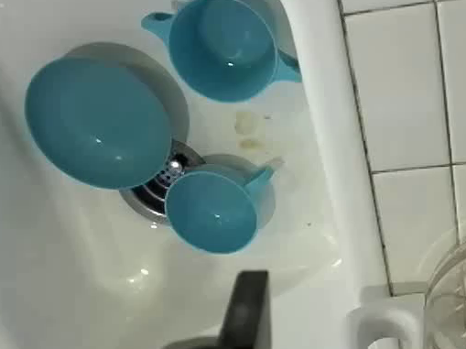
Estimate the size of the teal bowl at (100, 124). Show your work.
Actual span ≈ 14.3 cm
Edge pixels: (52, 62), (143, 181)
Span in the image = √((143 - 52)² + (181 - 62)²) = 150 px
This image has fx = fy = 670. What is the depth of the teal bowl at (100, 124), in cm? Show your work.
Distance = focal length × actual span / span in the image = 670 × 14.3 / 150 = 63.9 cm
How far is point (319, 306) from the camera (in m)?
0.718
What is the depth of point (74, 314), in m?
0.763
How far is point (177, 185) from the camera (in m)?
0.695
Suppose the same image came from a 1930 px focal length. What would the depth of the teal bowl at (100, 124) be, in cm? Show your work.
Distance = focal length × actual span / span in the image = 1930 × 14.3 / 150 = 184.0 cm
